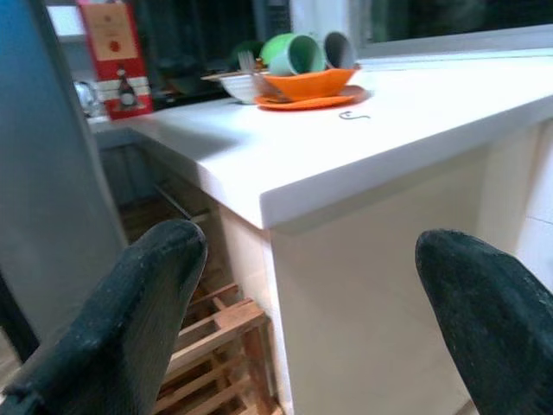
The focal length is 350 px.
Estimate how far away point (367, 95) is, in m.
0.660
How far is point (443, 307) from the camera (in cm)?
8.7
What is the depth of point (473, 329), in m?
0.074
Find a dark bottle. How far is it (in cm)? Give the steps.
Pixel: (127, 95)
Edges: (120, 65), (130, 107)
Span in the image = √((130 − 120)² + (107 − 65)²) = 43 px
Actual span ≈ 9.5 cm
Depth = focal length × actual span / span in the image = 350 × 9.5 / 43 = 77.3 cm
